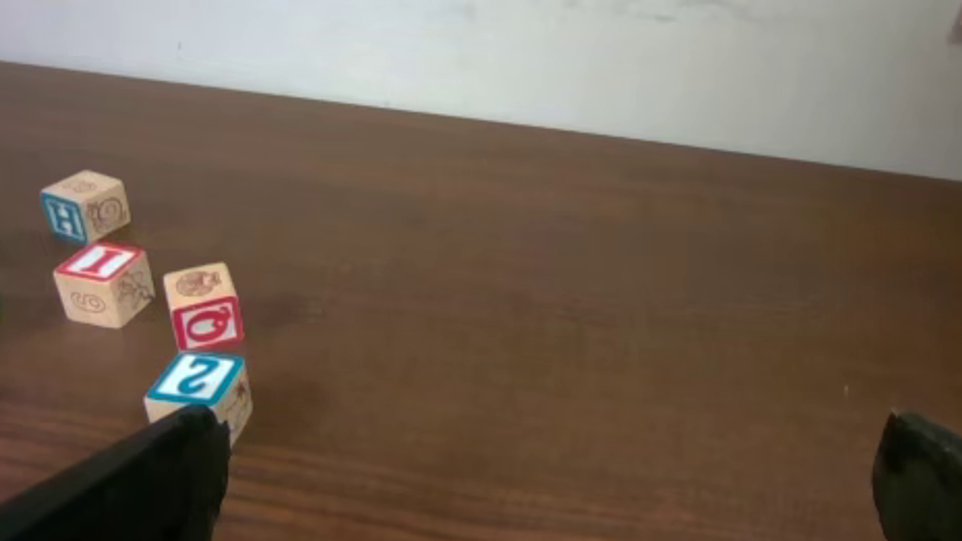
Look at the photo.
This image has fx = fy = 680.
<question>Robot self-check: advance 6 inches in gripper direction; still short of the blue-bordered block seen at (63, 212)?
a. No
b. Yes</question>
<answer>b. Yes</answer>
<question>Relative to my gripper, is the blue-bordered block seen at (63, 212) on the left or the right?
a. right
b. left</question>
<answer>b. left</answer>
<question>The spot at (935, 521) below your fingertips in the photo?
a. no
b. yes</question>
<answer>b. yes</answer>
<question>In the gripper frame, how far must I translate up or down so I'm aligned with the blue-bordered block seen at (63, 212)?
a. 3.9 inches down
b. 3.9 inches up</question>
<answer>a. 3.9 inches down</answer>
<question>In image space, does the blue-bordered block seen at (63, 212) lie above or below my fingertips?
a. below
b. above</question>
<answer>b. above</answer>
